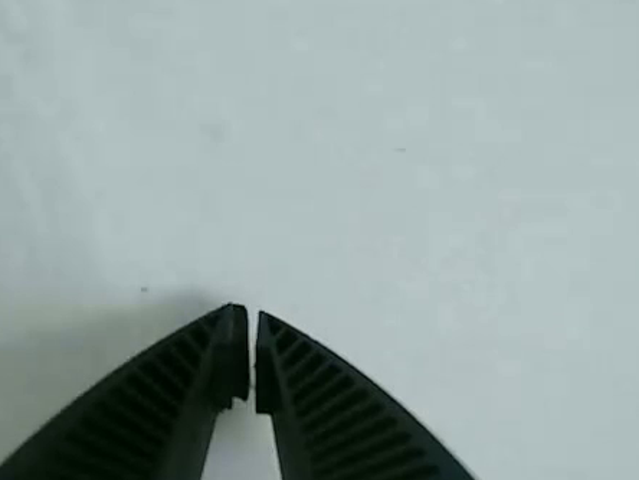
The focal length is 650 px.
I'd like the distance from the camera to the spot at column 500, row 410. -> about 15.7 cm
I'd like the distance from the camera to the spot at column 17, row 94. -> about 13.4 cm
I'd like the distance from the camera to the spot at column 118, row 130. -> about 13.8 cm
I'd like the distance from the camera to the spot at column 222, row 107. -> about 14.3 cm
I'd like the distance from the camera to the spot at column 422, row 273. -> about 15.3 cm
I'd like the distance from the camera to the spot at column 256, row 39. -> about 14.4 cm
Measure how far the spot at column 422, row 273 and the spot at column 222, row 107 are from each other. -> about 6.0 cm
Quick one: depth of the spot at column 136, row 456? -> about 9.0 cm
